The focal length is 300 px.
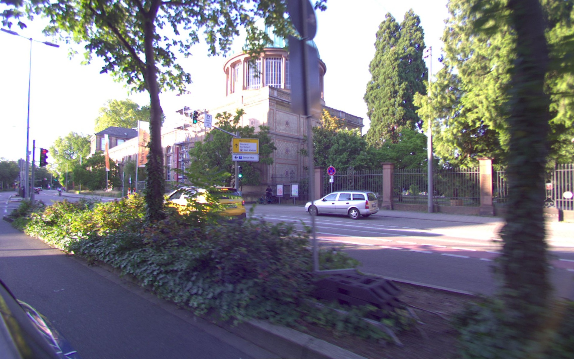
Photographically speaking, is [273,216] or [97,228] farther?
[273,216]

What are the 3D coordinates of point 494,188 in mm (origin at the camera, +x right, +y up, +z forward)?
(12035, -544, 16976)

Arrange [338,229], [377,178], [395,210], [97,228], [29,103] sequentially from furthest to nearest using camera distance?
[377,178], [395,210], [29,103], [338,229], [97,228]

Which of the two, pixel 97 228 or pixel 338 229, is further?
pixel 338 229

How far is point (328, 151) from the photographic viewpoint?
2603cm

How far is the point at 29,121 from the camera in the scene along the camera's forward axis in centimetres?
1473

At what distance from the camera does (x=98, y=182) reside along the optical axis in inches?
2263

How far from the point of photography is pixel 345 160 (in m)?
23.2

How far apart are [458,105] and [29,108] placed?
2226 centimetres

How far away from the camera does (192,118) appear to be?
37.8 m

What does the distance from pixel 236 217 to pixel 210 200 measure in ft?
3.03

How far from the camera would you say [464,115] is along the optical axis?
639 inches

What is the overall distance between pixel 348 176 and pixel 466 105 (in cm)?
880

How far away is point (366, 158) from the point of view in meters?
23.2

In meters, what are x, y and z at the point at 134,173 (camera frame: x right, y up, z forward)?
(-20.31, 0.68, 40.91)

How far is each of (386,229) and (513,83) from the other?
407 inches

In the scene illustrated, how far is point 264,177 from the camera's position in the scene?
90.8 feet

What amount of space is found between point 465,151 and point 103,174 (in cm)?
6107

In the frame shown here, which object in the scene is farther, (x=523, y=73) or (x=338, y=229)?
(x=338, y=229)

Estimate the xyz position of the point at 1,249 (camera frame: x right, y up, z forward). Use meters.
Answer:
(-6.88, -1.68, 7.32)

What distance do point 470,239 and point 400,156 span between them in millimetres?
28188

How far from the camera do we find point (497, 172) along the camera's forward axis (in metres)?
16.9

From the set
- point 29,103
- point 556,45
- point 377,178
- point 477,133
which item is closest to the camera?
point 556,45
